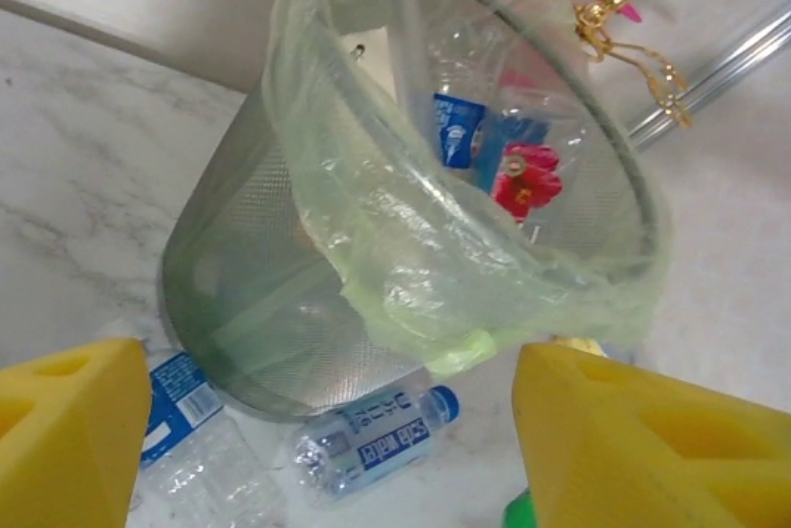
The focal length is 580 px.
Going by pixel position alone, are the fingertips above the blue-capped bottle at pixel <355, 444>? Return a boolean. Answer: True.
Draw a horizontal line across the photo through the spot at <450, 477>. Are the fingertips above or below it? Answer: Above.
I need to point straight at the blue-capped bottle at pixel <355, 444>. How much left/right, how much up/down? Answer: Right: 1.6 cm / down: 28.8 cm.
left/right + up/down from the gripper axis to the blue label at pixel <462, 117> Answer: Right: 7.6 cm / down: 6.1 cm.
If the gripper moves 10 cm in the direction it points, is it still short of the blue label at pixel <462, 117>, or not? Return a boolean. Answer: True
